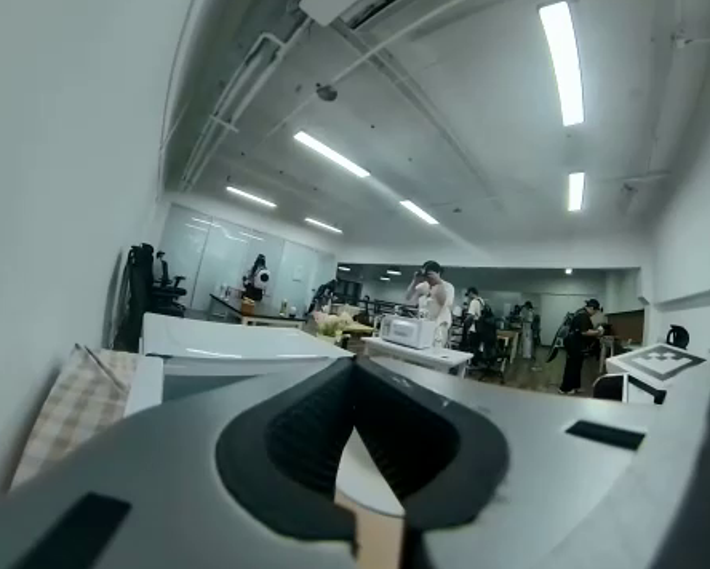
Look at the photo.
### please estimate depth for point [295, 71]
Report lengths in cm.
214 centimeters.

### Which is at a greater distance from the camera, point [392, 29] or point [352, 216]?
Point [352, 216].

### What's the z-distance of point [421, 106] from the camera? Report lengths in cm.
225 centimeters.

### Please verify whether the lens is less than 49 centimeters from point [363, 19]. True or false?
False.

